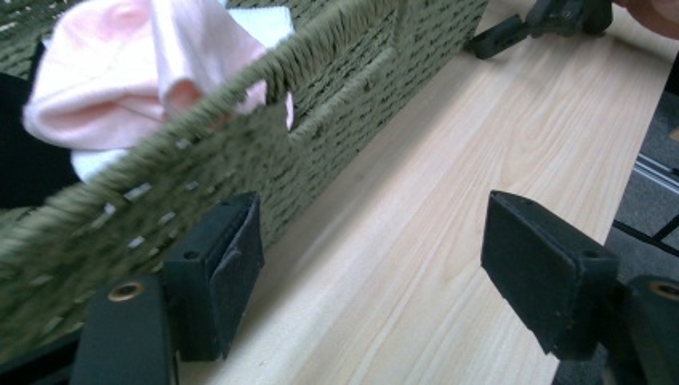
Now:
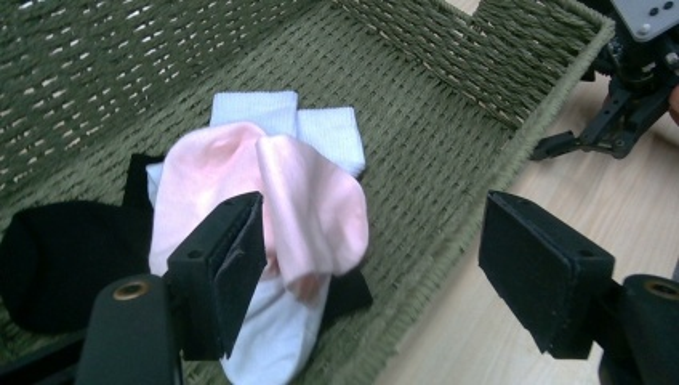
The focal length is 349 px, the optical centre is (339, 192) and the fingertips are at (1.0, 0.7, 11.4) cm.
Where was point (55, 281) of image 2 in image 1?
out of view
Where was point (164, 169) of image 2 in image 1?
[56, 32]
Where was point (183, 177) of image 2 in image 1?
[81, 44]
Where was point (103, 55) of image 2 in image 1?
out of view
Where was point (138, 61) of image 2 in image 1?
out of view
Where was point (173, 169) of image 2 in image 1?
[68, 34]
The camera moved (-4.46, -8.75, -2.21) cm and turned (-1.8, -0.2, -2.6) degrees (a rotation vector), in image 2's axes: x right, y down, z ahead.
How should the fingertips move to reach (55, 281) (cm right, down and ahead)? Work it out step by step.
Same point in image 1: out of view, so can't triangulate
Depth ≈ 20.6 cm
Right of the camera ≈ -17.0 cm
Down from the camera ≈ 5.3 cm
Offset = (right, down, depth) - fingertips = (-17.0, 5.3, 20.6) - (1.0, 0.7, 11.4) = (-18.0, 4.6, 9.2) cm
Between the fingers? no
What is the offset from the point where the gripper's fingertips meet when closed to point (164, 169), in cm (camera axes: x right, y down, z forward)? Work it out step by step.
Same point in image 1: (56, 32)
Lens distortion: small
Corrected for the turn = (56, 32) rotated by (1.8, 0.2, 2.6) degrees = (61, 6)
Parallax in y = 6 - 169 = -163 px
Pixels from centre = 6 - 192 = -186 px
Depth = (focal length · move down - pixels from centre · move ahead) / parallax = (349 · (-8.75) - (-186) · (-2.21)) / (-163) = (-3053.75 - 411.06) / (-163) = -3464.81 / (-163) = 21.3 cm
Right of the camera ≈ -10.9 cm
Down from the camera ≈ -1.4 cm
Offset = (right, down, depth) - fingertips = (-10.9, -1.4, 21.3) - (1.0, 0.7, 11.4) = (-11.9, -2.1, 9.9) cm
Between the fingers? no
